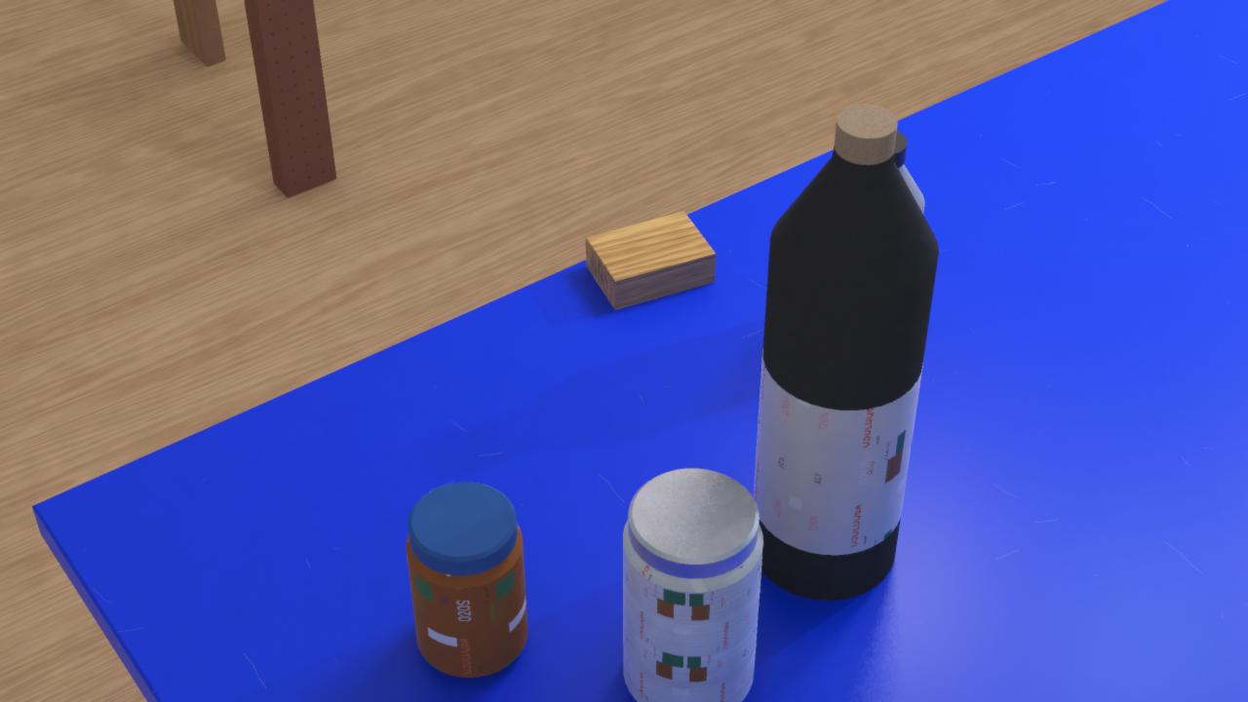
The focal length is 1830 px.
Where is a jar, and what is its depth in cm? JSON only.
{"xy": [467, 579], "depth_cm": 98.0}
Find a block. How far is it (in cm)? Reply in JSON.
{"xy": [650, 260], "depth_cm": 127.4}
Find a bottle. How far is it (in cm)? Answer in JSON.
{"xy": [842, 366], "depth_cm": 95.6}
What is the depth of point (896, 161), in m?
1.157
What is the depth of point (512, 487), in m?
1.149
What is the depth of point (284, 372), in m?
2.205
